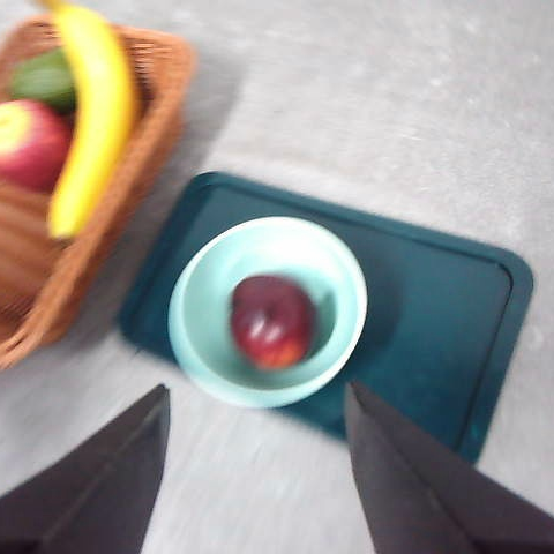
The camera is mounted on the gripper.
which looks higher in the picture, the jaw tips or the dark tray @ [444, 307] In the picture, the dark tray @ [444, 307] appears higher than the jaw tips.
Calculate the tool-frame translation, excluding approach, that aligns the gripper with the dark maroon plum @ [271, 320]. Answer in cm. Aligning the claw with the dark maroon plum @ [271, 320] in the gripper's frame takes 1.0 cm to the right and 6.9 cm down.
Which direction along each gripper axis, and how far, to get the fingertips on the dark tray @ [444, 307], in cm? In the end effector's own frame, reaching the dark tray @ [444, 307] takes a move of 12.7 cm to the right, 7.5 cm down and 21.4 cm forward.
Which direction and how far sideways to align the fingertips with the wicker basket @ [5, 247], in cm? To be in line with the wicker basket @ [5, 247], the fingertips should slide 21.4 cm to the left.
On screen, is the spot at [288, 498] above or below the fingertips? In the 2D image, the spot at [288, 498] is below the fingertips.
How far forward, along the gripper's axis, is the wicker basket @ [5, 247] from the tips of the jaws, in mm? Depth-wise, along the approach, the wicker basket @ [5, 247] lies in front of the fingers by 322 mm.
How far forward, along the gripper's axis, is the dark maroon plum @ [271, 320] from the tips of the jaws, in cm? Depth-wise, along the approach, the dark maroon plum @ [271, 320] lies in front of the fingers by 18.3 cm.
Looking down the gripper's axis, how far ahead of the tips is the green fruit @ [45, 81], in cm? The along-axis distance from the fingertips to the green fruit @ [45, 81] works out to 35.3 cm.
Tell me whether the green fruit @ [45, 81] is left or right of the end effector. The lateral correction needed for the green fruit @ [45, 81] is to the left.
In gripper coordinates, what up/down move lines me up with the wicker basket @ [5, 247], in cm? The up/down offset of the wicker basket @ [5, 247] from the tool axis, in the gripper frame, is 6.7 cm down.
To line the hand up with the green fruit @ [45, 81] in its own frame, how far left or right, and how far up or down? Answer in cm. To line the gripper up with the green fruit @ [45, 81] in its own frame, it should move 17.2 cm to the left and 6.5 cm up.
